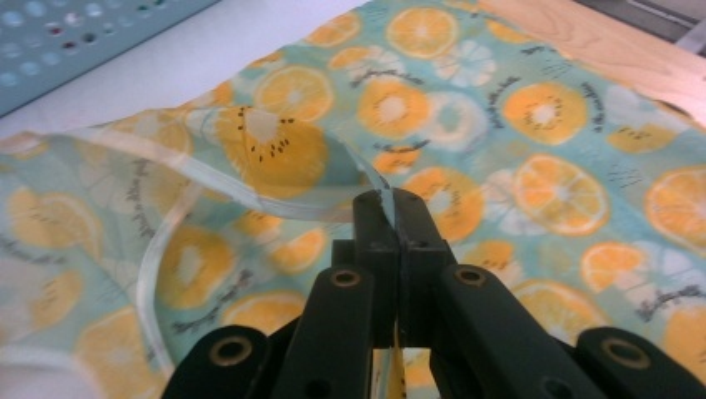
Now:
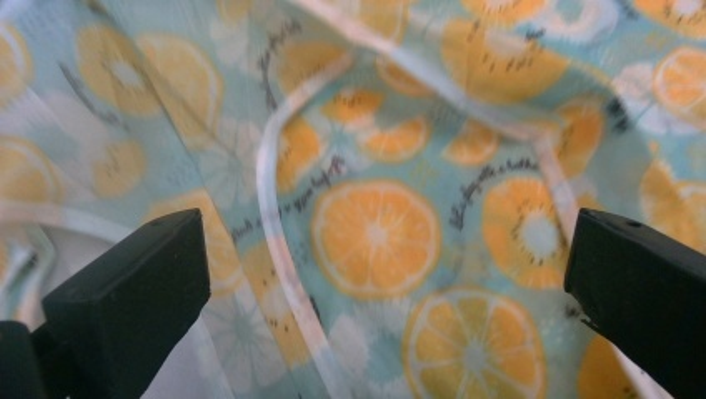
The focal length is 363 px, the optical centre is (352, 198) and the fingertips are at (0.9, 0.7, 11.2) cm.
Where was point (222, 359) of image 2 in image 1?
out of view
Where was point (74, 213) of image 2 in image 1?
[14, 349]
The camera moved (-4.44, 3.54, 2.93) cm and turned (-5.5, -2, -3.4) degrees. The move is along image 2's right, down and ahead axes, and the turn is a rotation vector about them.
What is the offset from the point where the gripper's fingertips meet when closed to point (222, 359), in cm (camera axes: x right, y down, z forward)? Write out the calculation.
In image 1: out of view, so can't triangulate
Depth ~ 13.3 cm
Right of the camera = (x - centre x) * depth / focal length = (222 - 352) * 13.3 / 363 = -4.8 cm
Down from the camera = (y - centre y) * depth / focal length = (359 - 198) * 13.3 / 363 = 5.9 cm
From the fingertips = (right, down, depth) - fingertips = (-4.8, 5.9, 13.3) - (0.9, 0.7, 11.2) = (-5.7, 5.2, 2.1) cm
If I closed now, would that point be between the fingertips? no
